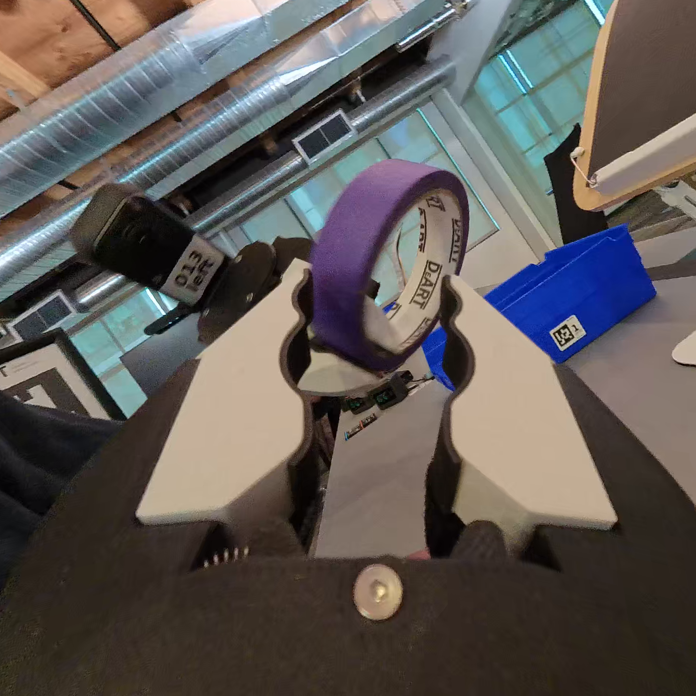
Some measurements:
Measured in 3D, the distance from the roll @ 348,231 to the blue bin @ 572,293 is 44 cm.
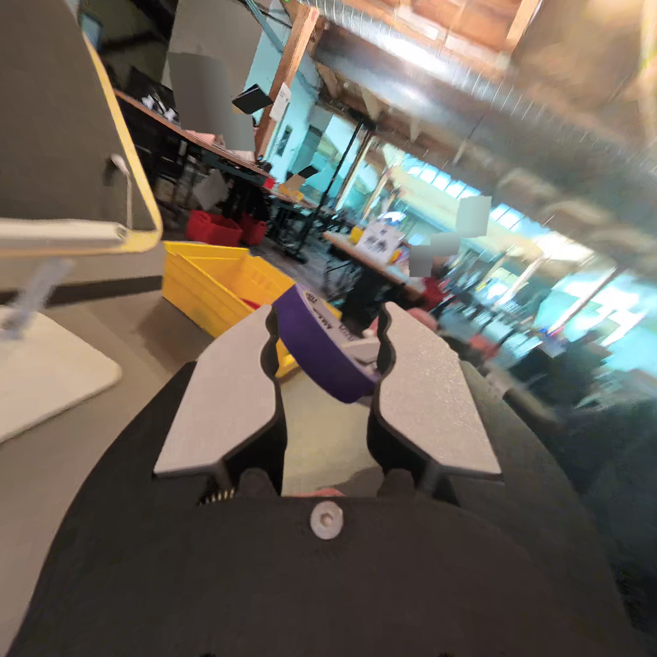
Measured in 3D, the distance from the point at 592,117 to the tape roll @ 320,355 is 426 cm.
